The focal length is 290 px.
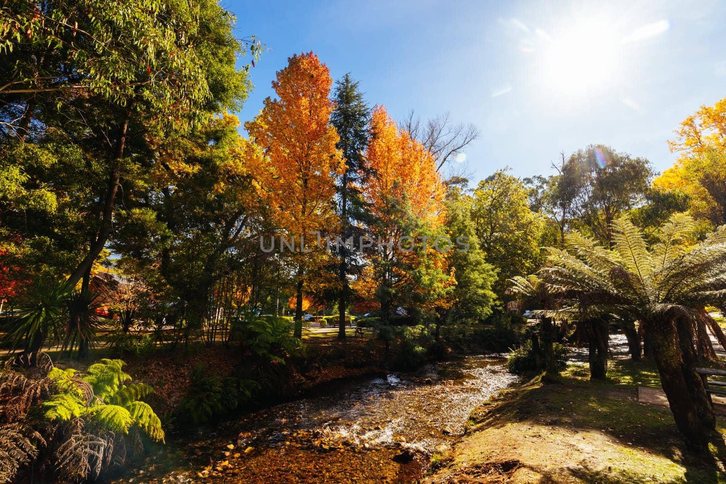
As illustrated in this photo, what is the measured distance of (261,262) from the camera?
450 inches

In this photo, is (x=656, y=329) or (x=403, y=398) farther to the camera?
(x=403, y=398)

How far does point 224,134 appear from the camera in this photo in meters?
12.2

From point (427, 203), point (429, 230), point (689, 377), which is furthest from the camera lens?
point (427, 203)

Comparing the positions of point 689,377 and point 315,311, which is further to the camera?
point 315,311

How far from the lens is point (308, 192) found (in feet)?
43.9

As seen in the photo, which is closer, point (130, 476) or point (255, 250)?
point (130, 476)

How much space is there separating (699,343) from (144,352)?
1334 cm

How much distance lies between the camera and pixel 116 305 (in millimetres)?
9469

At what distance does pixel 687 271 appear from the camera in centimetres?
473

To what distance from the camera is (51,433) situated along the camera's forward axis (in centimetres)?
463

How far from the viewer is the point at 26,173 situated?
6.57m

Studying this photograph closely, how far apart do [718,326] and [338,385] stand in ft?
32.6

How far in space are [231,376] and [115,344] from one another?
377 centimetres

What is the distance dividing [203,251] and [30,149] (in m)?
4.98

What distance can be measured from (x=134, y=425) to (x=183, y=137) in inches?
361

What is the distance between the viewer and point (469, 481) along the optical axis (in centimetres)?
415

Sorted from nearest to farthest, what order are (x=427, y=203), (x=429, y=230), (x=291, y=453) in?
1. (x=291, y=453)
2. (x=429, y=230)
3. (x=427, y=203)

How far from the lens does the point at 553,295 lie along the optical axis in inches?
340

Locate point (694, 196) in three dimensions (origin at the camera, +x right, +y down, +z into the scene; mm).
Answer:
(20750, -2865, 18234)

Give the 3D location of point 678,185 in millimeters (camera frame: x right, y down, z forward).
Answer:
(22840, -4078, 21141)

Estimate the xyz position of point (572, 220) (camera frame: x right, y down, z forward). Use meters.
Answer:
(14.67, -1.53, 20.44)

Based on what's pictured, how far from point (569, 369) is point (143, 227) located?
51.9 ft
